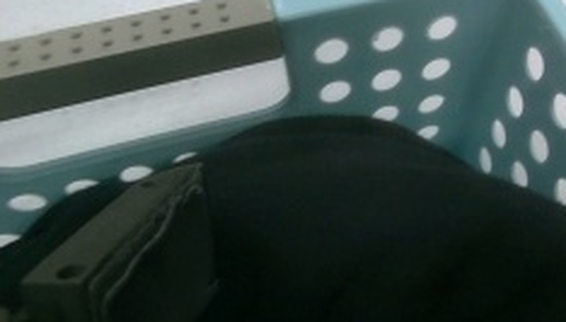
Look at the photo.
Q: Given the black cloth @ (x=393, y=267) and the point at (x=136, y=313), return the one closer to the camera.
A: point at (x=136, y=313)
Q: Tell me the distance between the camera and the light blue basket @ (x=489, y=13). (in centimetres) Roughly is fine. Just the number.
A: 13
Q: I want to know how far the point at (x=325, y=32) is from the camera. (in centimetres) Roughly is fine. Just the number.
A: 13
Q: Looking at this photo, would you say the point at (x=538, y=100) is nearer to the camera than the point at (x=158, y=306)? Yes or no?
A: no
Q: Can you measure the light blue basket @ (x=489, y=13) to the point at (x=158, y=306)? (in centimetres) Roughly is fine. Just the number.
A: 11
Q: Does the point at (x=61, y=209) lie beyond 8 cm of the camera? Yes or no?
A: yes
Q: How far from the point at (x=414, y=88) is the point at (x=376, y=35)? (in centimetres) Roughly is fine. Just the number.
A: 3
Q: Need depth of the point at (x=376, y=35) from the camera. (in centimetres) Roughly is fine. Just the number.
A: 13
